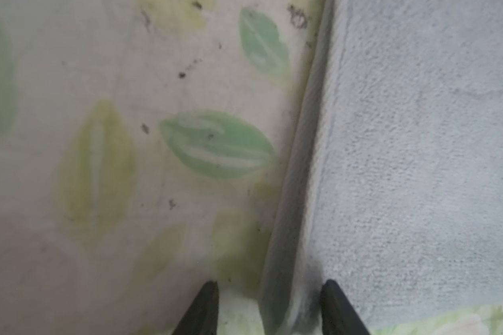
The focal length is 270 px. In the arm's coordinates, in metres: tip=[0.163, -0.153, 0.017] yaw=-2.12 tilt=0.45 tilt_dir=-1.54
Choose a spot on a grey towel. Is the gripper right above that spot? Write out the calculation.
Grey towel: pixel (479, 122)
Going straight down, the gripper lands at: (260, 283)
Gap right in the picture ~ 0.090 m
Gap up in the picture ~ 0.055 m
Picture right, in the arm's axes = (cos(yaw), sin(yaw)) = (cos(-2.12), sin(-2.12)) = (-0.522, -0.853)
Picture up, in the arm's axes = (-sin(yaw), cos(yaw)) = (0.853, -0.522)
Move = gap right * picture right + gap up * picture up = 0.090 * (-0.522, -0.853) + 0.055 * (0.853, -0.522) = (0.000, -0.105) m
Target = tip + move = (0.163, -0.153) + (0.000, -0.105) = (0.163, -0.258) m
Length of the move = sqrt(0.000**2 + (-0.105)**2) = 0.105 m
Lined up (within 0.02 m)? 0.105 >= 0.02, so no
